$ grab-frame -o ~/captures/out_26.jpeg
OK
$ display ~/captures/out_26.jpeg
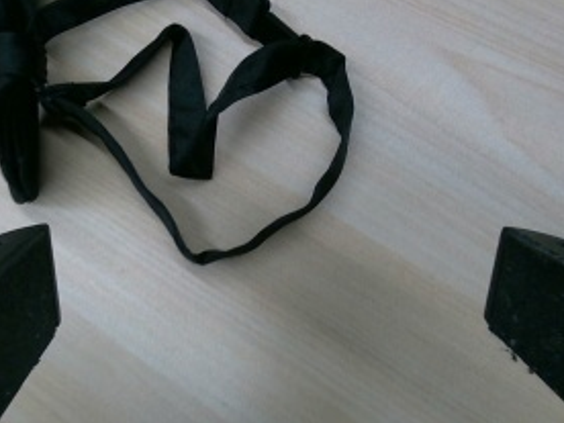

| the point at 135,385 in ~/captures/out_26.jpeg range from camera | 15.9 cm |
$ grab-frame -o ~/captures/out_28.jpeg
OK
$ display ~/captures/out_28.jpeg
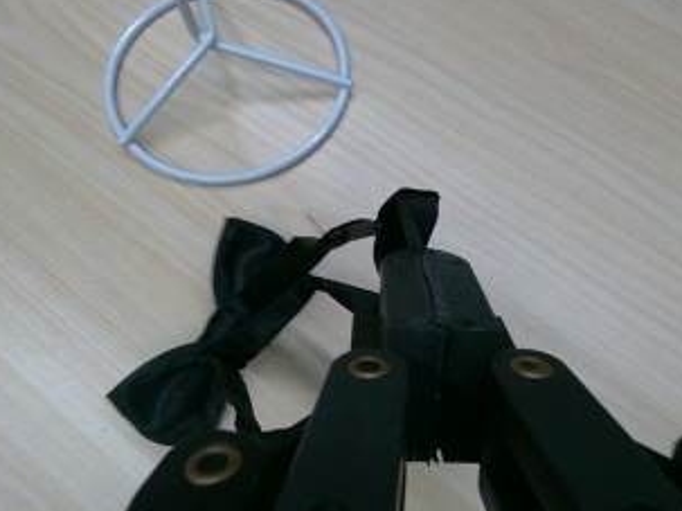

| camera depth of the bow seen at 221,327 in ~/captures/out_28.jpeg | 21.6 cm |
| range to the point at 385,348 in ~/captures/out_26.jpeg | 15.7 cm |
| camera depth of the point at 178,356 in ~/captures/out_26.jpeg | 15.9 cm |
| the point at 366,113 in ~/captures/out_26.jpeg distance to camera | 16.5 cm |
